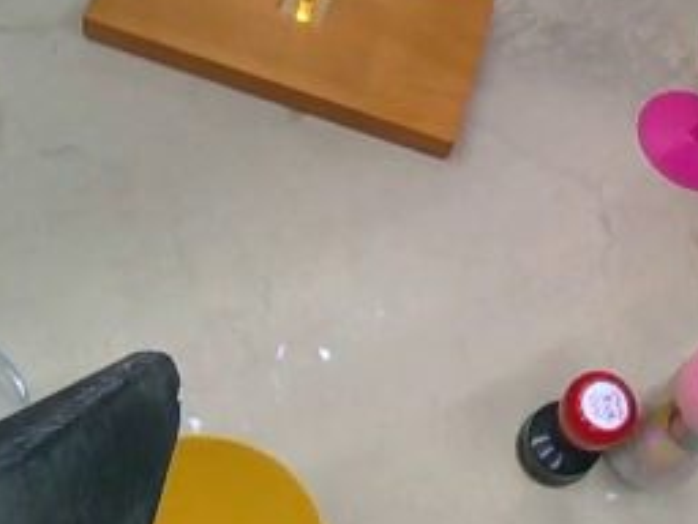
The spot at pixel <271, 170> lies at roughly 60 cm from the camera.
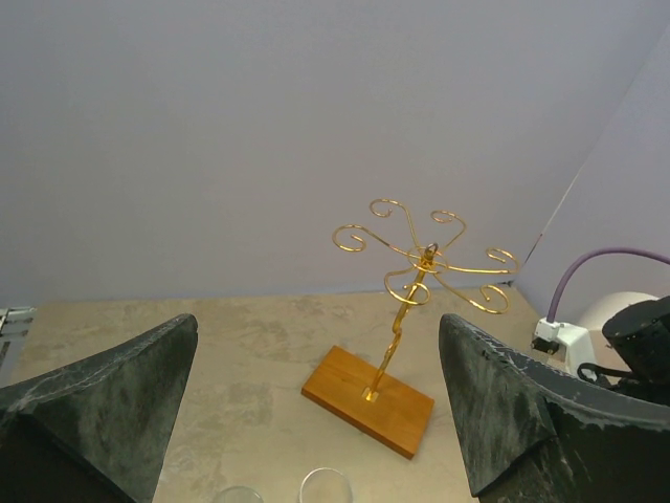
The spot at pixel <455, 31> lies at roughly 67 cm from the camera.
